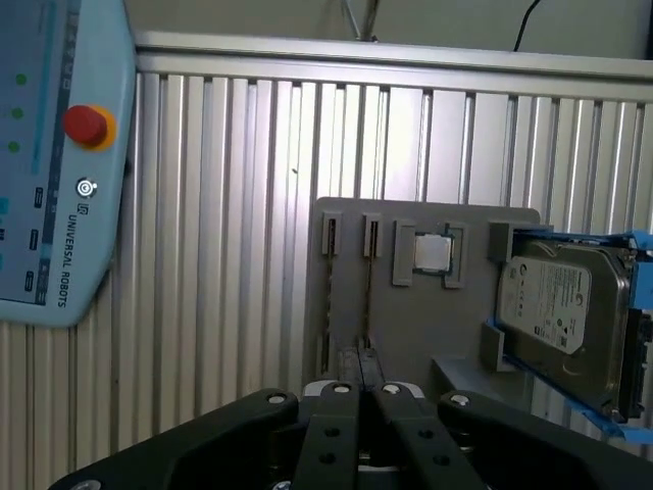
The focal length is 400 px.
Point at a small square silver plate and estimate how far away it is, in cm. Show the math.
Position in the image: (433, 254)
Edge pixels: (432, 273), (434, 234)
Span in the image = √((434 − 432)² + (273 − 234)²) = 39 px
Real span ≈ 3.5 cm
Depth = focal length × real span ÷ span in the image = 400 × 3.5 ÷ 39 = 35.9 cm
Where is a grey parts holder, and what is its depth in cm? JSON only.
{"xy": [429, 315], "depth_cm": 37.1}
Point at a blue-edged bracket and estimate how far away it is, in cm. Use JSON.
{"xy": [556, 305], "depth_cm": 28.0}
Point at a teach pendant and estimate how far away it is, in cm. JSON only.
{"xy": [52, 154], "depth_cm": 33.2}
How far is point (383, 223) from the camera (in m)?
0.36
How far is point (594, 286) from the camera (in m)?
0.24
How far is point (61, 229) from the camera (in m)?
0.33
